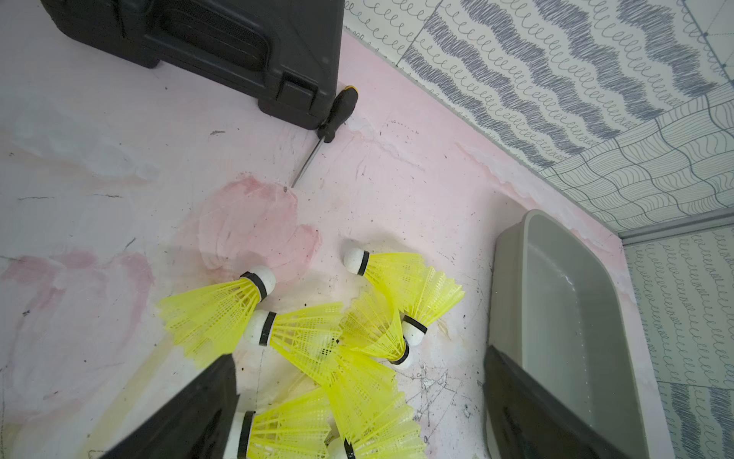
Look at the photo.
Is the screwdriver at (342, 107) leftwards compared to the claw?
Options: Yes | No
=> Yes
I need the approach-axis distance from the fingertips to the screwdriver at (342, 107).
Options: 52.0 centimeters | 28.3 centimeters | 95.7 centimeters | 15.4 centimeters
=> 28.3 centimeters
